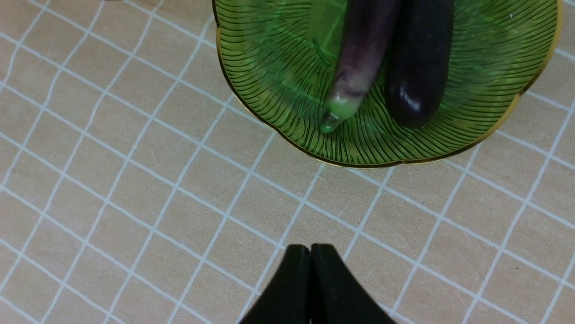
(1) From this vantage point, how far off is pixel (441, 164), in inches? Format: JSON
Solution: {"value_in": 12.7}
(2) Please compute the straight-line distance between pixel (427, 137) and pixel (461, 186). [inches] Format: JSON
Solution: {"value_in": 1.9}
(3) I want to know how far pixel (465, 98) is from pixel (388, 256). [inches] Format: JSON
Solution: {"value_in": 5.4}
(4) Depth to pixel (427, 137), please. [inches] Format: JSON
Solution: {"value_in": 12.3}
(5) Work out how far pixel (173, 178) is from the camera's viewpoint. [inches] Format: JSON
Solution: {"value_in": 13.6}
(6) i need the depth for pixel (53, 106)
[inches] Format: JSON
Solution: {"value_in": 14.3}
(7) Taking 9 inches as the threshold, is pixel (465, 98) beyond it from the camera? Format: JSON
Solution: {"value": true}
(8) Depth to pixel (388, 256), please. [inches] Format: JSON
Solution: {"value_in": 12.6}
